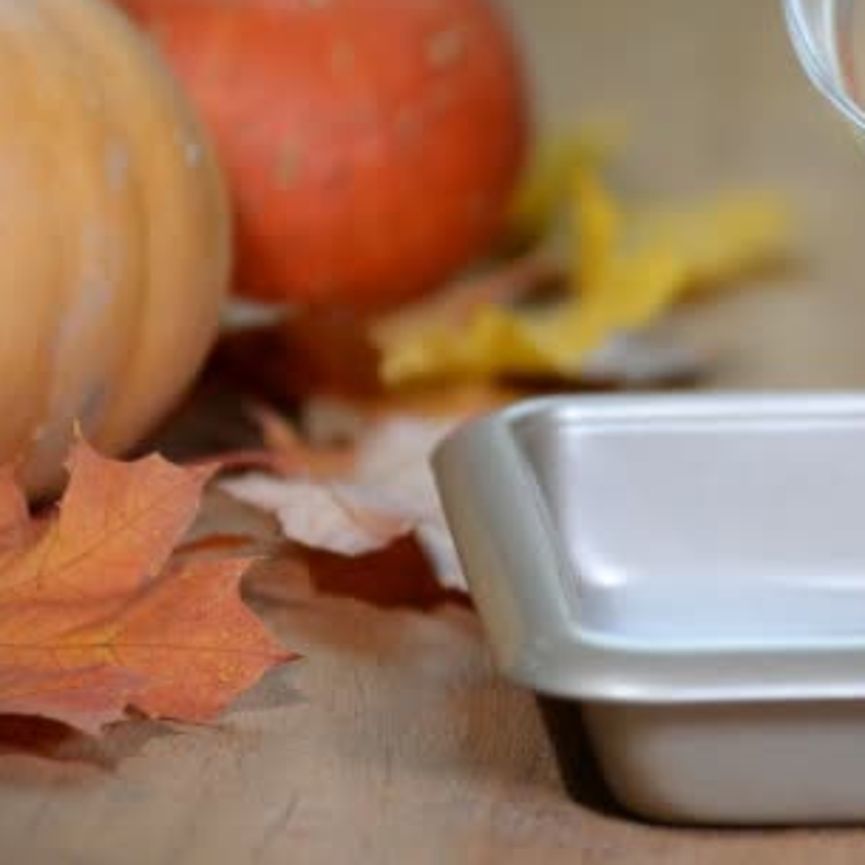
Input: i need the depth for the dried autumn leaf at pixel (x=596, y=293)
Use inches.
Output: 42.7 inches
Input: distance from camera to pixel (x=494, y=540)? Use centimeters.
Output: 81.7 centimeters
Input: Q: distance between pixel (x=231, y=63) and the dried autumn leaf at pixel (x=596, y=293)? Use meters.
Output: 0.119 meters
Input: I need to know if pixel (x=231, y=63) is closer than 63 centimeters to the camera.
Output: No
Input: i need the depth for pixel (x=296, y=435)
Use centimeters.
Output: 99.8 centimeters
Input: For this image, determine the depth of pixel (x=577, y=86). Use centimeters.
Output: 127.6 centimeters
